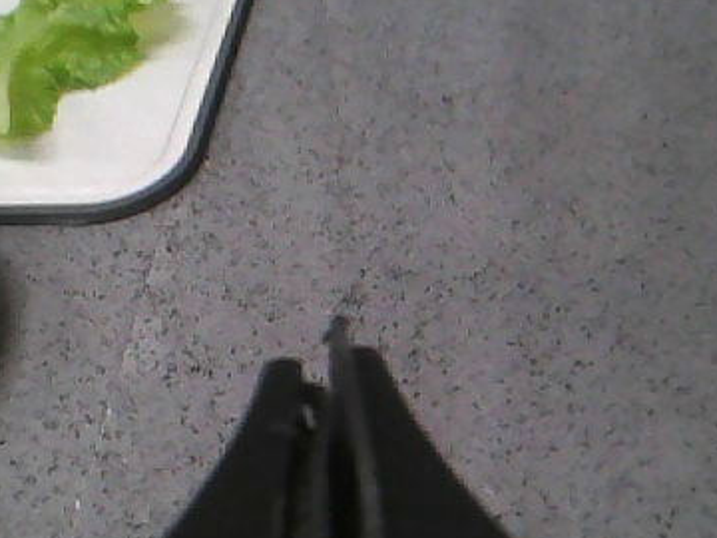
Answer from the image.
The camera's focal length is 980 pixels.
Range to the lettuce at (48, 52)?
49.0 cm.

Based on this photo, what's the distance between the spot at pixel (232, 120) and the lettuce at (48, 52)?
10.8 cm.

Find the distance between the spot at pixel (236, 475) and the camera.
8.8 cm.

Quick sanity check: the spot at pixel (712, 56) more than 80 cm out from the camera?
No.

